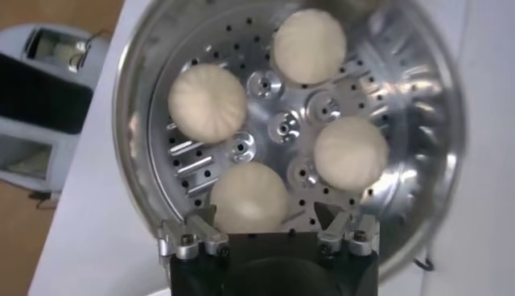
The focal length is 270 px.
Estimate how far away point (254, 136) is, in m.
0.28
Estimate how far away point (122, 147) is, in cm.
19.9
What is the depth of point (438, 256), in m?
0.43
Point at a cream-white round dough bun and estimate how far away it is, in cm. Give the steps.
Position in the image: (206, 96)
Edge pixels: (207, 64), (207, 142)
Size in the image = 142 - 64 = 78 px
True size ~ 7.2 cm
Depth = focal length * true size / size in the image = 270 * 7.2 / 78 = 24.9 cm
